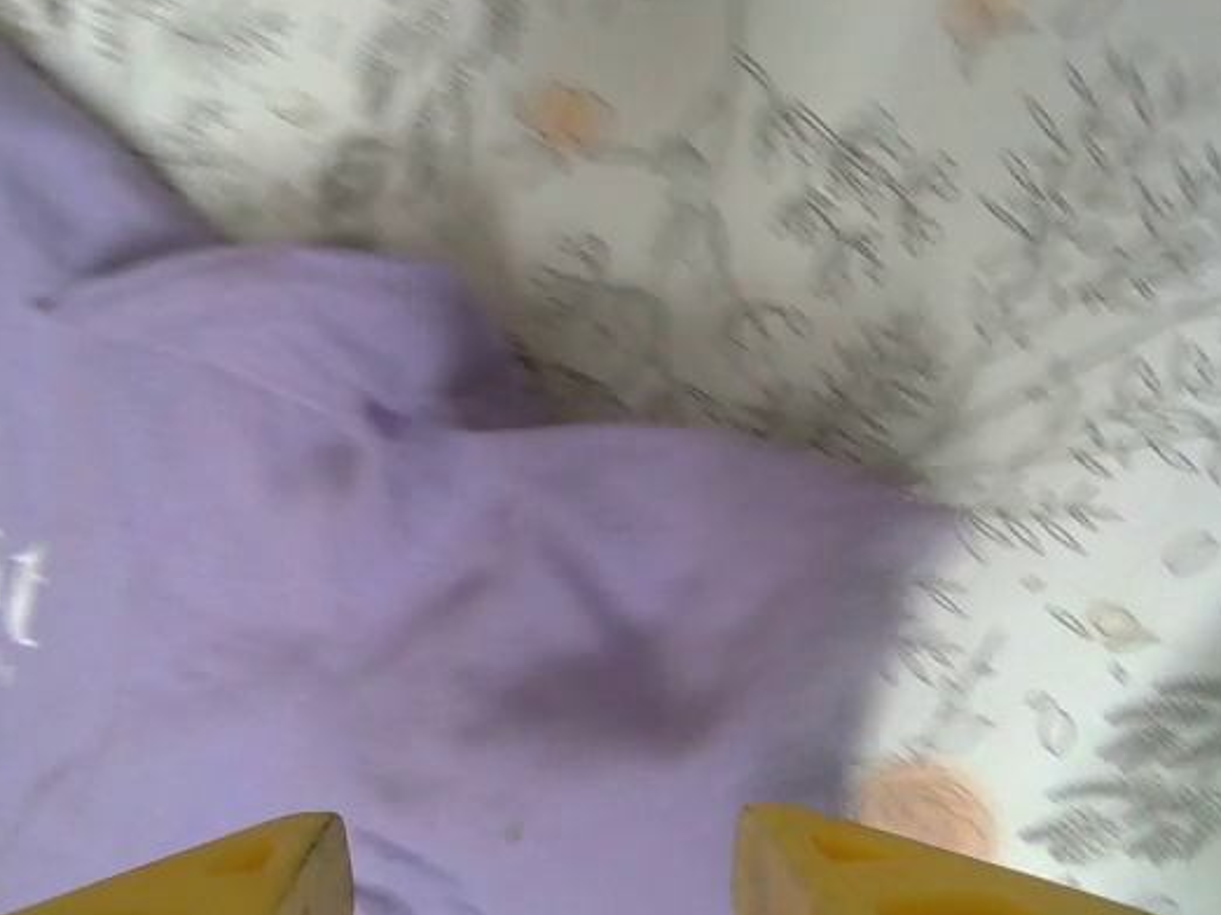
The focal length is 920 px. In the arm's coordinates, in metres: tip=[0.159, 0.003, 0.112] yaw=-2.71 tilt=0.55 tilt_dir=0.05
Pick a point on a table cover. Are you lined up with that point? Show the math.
Table cover: at (1086, 293)
Where the gripper would land: (788, 575)
Gap right in the image ≈ 0.044 m
Gap up in the image ≈ 0.052 m
Image right, in the arm's axes = (cos(yaw), sin(yaw)) = (cos(-2.71), sin(-2.71)) = (-0.908, -0.418)
Image up, in the arm's axes = (-sin(yaw), cos(yaw)) = (0.418, -0.908)
Move = gap right × image right + gap up × image up = 0.044 × (-0.908, -0.418) + 0.052 × (0.418, -0.908) = (-0.018, -0.066) m
New position = tip + move = (0.159, 0.003) + (-0.018, -0.066) = (0.141, -0.063) m
Distance to move = √((-0.018)² + (-0.066)²) = 0.068 m
Lined up (within 0.02 m)? 0.068 ≥ 0.02, so no
